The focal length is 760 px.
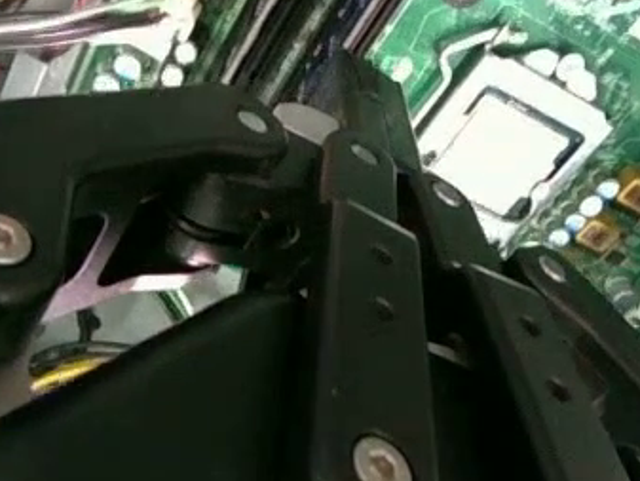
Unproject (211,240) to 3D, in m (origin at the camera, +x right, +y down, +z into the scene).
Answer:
(-0.016, 0.000, 0.114)

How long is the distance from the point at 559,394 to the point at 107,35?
13.0 cm

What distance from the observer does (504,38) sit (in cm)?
20.4

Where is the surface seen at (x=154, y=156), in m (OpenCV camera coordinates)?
(-0.022, -0.011, 0.098)

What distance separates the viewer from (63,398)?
6.7 cm

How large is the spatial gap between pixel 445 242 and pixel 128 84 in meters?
0.130

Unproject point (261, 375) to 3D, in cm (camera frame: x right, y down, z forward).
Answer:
(-0.6, 1.4, 8.0)

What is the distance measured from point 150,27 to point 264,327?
11.8cm

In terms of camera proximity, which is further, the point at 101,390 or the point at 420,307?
the point at 420,307

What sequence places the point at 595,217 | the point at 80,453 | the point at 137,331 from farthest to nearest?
the point at 137,331
the point at 595,217
the point at 80,453

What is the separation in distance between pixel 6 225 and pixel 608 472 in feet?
0.219

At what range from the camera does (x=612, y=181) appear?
0.748 ft

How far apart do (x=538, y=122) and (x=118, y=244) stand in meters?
0.146

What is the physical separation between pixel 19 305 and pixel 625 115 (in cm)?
19.4

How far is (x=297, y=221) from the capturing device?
117 millimetres

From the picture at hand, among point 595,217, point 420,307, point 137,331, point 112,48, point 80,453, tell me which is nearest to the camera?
point 80,453

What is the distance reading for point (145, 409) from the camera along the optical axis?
7.0 cm

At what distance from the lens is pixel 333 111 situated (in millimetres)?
152

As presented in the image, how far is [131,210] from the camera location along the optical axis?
0.341 feet

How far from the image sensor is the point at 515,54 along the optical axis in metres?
0.207

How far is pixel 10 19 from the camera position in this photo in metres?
0.157

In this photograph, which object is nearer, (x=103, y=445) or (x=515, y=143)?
(x=103, y=445)
